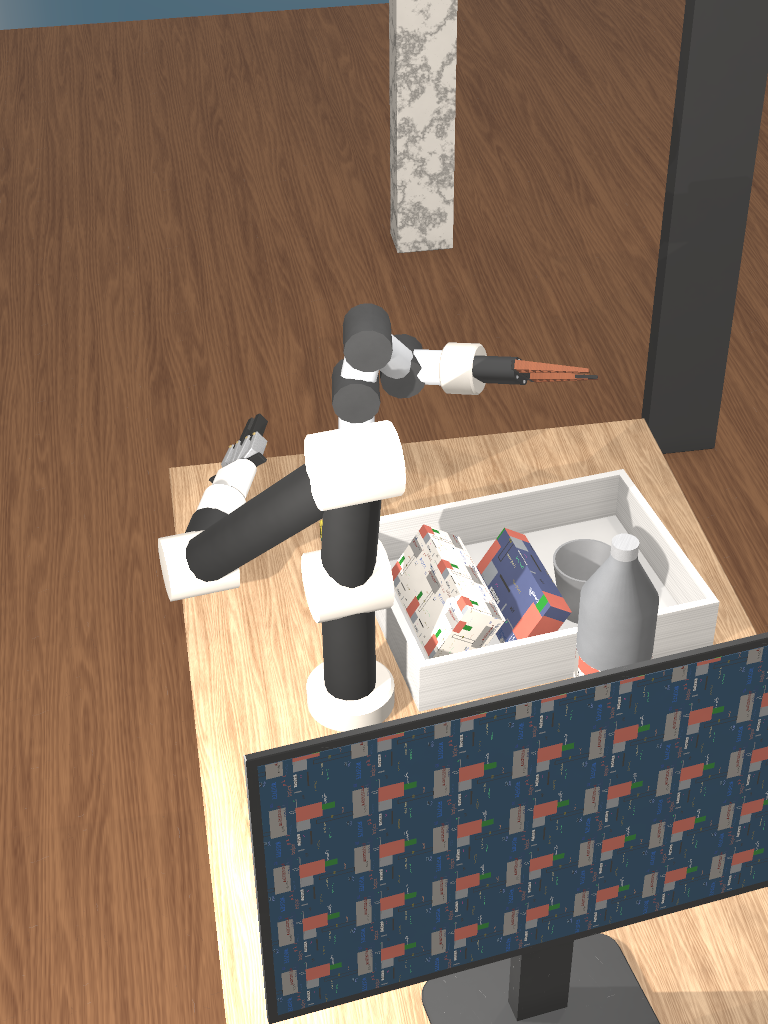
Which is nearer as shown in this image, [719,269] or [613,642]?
[613,642]

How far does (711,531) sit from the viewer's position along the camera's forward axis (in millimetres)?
3568

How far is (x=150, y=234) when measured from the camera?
184.82 inches

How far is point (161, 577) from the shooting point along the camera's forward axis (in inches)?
136.23

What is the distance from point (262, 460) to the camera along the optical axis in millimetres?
2175

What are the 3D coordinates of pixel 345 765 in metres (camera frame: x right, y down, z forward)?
(-0.031, 0.207, 1.315)

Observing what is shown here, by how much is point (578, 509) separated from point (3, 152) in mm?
3427

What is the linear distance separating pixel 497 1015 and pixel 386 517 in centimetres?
75.4

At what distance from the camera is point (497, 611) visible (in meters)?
2.022

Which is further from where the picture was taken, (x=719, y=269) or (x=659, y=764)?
(x=719, y=269)

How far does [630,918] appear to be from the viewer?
1.570m

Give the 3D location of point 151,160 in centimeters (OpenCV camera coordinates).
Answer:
(-73.4, -111.0, 508.6)

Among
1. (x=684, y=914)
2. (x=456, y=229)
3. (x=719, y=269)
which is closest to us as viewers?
(x=684, y=914)

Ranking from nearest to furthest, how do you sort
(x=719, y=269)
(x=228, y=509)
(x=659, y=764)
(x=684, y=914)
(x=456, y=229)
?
(x=659, y=764) → (x=684, y=914) → (x=228, y=509) → (x=719, y=269) → (x=456, y=229)

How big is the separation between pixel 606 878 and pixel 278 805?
0.372 m

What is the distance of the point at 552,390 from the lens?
402.2 centimetres

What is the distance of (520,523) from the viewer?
225.8 centimetres

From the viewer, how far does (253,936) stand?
173.0 cm

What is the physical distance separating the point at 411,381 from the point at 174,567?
498mm

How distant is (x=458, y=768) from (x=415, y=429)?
2.567 meters

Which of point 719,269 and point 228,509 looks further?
point 719,269

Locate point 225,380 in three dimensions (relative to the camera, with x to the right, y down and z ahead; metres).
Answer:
(-0.401, -0.332, 4.073)

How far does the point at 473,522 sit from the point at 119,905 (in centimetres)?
102.8
